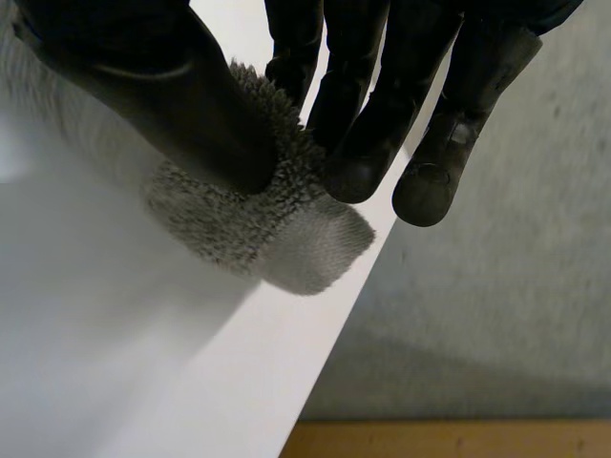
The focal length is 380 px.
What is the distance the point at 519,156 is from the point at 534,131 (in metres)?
0.04

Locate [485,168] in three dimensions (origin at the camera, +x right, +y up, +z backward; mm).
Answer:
(283, 89, -578)

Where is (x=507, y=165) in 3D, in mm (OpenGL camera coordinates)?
(308, 90, -560)

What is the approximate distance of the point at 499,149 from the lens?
1.828ft

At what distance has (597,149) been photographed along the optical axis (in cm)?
49.2

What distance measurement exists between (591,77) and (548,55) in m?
0.06

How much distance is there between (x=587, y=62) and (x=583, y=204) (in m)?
0.19

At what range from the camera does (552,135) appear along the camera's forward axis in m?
0.51

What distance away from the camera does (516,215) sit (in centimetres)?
58.1

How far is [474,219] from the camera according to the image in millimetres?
617

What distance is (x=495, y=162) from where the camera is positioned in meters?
0.57

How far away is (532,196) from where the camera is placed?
0.55 meters

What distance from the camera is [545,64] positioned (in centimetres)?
48.7

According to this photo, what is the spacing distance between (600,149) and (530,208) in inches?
4.52

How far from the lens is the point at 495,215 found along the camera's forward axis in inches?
23.52

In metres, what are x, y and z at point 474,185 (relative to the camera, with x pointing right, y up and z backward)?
(0.274, 0.064, -0.595)
